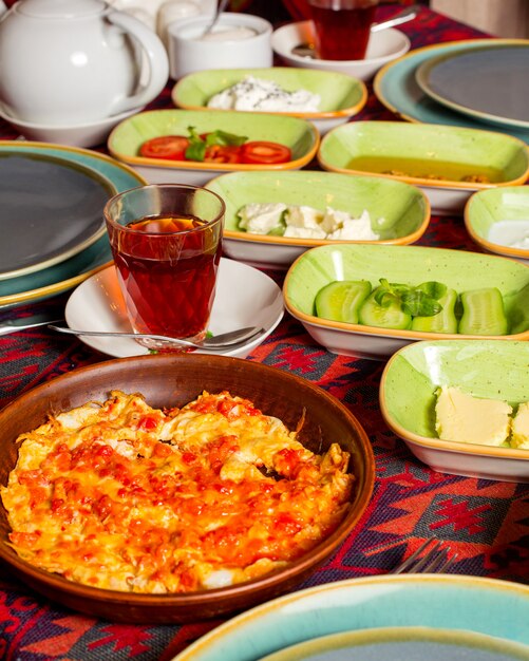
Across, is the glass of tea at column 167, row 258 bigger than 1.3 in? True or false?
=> True.
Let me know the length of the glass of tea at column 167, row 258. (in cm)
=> About 9.1 cm.
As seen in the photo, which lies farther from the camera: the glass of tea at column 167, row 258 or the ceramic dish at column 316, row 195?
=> The ceramic dish.
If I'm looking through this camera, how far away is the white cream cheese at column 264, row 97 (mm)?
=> About 992 mm.
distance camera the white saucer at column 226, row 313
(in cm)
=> About 75.0 cm.
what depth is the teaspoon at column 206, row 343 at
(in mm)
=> About 719 mm.
